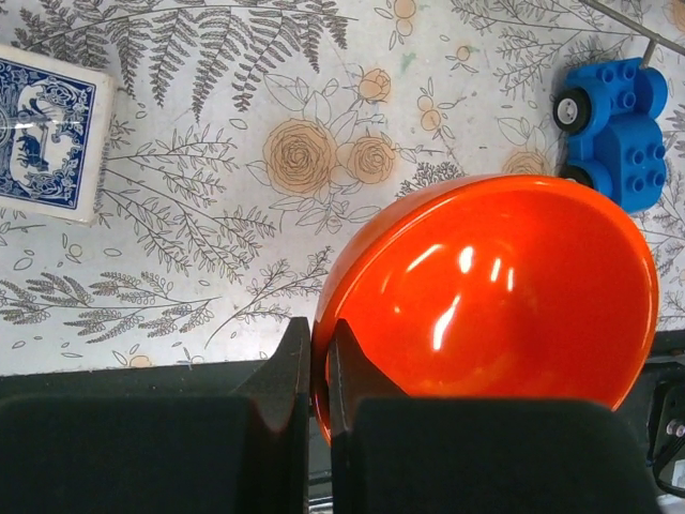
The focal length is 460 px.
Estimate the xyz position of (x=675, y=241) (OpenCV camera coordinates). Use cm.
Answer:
(25.1, -1.2, 35.0)

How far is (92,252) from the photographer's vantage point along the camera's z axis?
221mm

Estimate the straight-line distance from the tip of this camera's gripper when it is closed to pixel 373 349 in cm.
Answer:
2.8

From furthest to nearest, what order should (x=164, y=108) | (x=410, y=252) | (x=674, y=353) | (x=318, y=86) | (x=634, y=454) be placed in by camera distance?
(x=674, y=353) → (x=318, y=86) → (x=164, y=108) → (x=410, y=252) → (x=634, y=454)

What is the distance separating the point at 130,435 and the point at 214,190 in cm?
21.4

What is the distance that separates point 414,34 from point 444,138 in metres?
0.059

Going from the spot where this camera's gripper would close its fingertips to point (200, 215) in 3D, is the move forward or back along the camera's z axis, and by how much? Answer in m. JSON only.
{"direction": "forward", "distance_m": 0.086}

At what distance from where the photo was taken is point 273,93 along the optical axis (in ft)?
0.771

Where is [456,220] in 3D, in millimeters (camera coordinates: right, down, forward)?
(39, -13, 160)

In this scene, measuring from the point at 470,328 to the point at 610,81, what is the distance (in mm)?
197

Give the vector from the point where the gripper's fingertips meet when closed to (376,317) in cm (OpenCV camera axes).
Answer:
(1.8, 0.1, 1.5)

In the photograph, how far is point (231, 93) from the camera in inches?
8.99

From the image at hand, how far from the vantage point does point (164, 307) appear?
0.237 metres

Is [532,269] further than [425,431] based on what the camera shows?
Yes

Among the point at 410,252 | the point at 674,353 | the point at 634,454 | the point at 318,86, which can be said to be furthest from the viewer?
the point at 674,353

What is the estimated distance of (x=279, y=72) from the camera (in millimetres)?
234

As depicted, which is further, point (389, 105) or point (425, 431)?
point (389, 105)

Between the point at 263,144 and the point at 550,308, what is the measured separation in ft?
0.513

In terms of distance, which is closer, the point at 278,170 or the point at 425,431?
the point at 425,431

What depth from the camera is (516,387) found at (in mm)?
174

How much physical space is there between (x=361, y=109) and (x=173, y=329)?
0.155 m

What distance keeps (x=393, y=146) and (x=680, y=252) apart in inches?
9.95

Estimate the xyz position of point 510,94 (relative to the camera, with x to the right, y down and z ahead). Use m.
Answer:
(0.101, -0.098, 0.279)

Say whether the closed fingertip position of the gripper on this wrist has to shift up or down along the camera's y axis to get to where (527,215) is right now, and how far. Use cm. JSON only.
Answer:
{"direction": "up", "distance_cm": 3.4}

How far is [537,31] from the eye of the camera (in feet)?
0.911

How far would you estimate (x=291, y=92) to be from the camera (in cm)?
23.8

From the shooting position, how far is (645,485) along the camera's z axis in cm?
3.1
